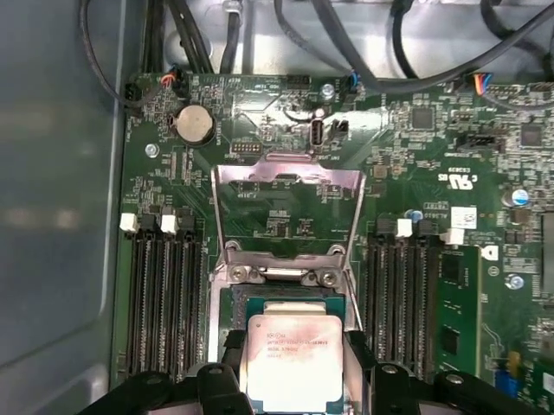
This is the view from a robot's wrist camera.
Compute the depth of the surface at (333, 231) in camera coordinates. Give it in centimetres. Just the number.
18.2
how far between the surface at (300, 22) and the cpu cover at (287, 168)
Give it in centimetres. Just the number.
9.2
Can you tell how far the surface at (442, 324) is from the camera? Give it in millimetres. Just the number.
165
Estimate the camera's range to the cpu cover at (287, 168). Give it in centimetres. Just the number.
18.4
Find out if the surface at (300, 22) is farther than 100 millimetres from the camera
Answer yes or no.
Yes.
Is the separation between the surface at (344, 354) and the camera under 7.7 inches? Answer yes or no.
Yes.
